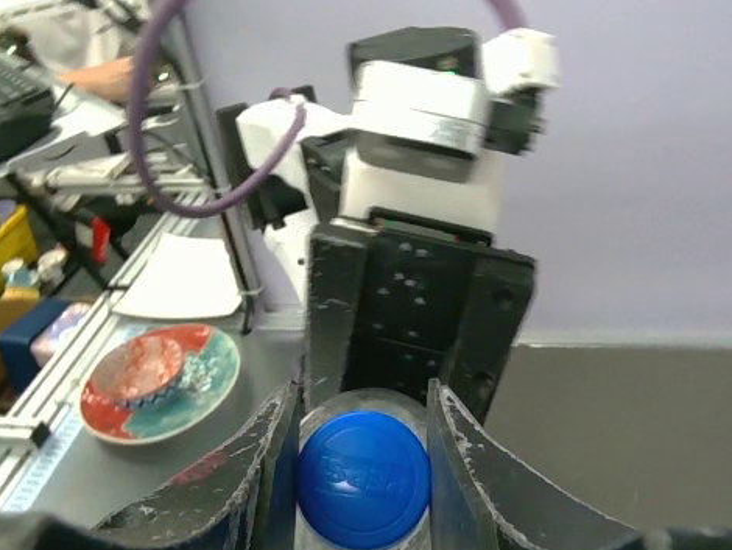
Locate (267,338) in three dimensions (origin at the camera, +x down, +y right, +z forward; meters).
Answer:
(0.095, -0.146, 0.907)

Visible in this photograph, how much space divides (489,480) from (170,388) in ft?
2.517

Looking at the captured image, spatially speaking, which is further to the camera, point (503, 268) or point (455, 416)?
point (503, 268)

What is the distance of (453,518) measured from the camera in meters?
0.073

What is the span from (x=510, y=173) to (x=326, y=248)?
1.912 ft

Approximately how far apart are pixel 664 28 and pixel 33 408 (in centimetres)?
92.0

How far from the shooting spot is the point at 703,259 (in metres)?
0.775

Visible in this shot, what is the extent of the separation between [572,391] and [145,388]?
544 mm

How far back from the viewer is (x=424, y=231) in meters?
0.226

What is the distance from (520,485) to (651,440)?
0.681 meters

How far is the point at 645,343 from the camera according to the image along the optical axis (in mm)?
801

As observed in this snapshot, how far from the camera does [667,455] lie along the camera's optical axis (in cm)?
65.2

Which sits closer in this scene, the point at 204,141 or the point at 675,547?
the point at 675,547

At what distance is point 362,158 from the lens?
22.1cm

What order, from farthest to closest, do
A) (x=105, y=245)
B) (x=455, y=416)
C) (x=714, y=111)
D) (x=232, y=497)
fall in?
(x=105, y=245), (x=714, y=111), (x=455, y=416), (x=232, y=497)

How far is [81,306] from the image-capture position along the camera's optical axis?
5.184ft

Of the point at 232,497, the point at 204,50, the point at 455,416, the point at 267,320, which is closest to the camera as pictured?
the point at 232,497

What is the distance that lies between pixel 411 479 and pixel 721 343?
0.832m

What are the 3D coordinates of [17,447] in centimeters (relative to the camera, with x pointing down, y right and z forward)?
(22.6, -45.4, 79.0)

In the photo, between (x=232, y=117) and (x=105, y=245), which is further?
(x=105, y=245)

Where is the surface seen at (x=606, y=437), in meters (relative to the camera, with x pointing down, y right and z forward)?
(0.187, 0.278, 0.683)

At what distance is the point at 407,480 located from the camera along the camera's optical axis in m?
0.088

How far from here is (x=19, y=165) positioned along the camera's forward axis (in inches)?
23.12
